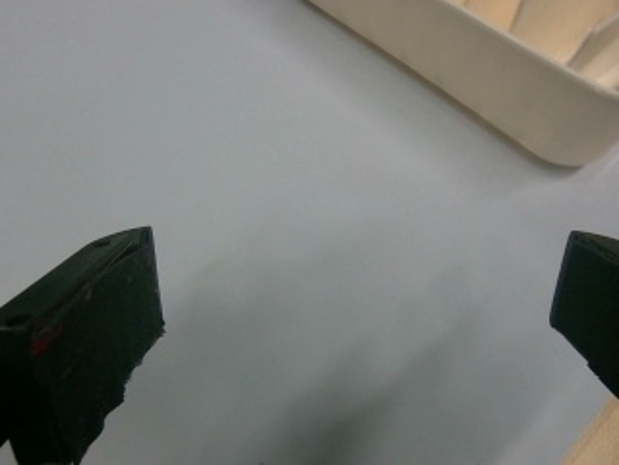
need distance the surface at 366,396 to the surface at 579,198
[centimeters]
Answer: 13.8 cm
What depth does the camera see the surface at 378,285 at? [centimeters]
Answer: 16.8 cm
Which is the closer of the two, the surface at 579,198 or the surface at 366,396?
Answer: the surface at 366,396
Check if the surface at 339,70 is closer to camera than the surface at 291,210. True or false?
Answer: false
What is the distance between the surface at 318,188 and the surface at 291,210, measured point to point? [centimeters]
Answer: 1.7 cm
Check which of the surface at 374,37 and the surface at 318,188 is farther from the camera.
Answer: the surface at 374,37
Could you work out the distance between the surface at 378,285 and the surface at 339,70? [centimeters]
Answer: 13.1 cm
